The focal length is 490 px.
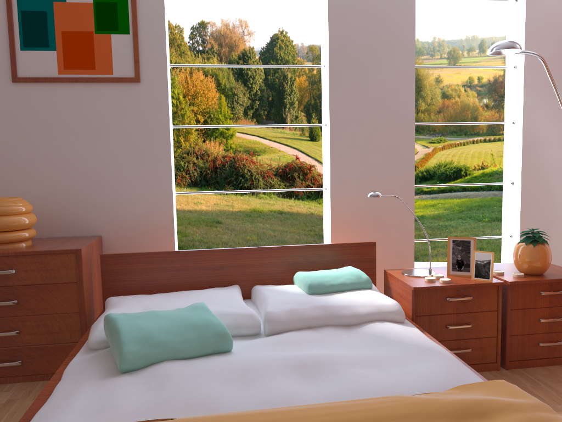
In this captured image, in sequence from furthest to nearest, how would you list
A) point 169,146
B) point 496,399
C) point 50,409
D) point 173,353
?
point 169,146 > point 173,353 > point 50,409 > point 496,399

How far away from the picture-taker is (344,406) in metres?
1.30

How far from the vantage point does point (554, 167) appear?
9.82 ft

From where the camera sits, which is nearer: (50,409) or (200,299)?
(50,409)

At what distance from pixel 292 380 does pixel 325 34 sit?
1997 mm

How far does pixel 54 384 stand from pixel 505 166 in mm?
2799

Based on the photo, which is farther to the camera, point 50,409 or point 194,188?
point 194,188

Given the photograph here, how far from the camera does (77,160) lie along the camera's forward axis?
8.55 ft

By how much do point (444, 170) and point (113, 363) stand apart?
3926 millimetres

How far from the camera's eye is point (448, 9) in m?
4.66

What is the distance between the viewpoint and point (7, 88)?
2524 millimetres

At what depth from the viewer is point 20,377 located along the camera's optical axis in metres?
2.27

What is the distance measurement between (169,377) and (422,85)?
13.3 ft

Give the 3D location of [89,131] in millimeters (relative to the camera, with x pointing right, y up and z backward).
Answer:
(-1022, 427, -2600)

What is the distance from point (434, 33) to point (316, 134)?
1478mm

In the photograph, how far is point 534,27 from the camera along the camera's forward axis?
289cm

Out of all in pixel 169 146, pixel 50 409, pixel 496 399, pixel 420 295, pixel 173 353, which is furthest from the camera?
pixel 169 146

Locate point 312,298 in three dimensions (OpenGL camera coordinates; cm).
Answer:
(14, -39, -214)

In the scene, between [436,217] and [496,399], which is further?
[436,217]

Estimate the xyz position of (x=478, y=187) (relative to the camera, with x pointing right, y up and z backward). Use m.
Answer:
(1.94, 0.23, -4.76)

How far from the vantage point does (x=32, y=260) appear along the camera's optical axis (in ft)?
7.33

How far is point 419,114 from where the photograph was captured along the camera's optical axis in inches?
188

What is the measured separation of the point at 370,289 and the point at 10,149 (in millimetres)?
1983
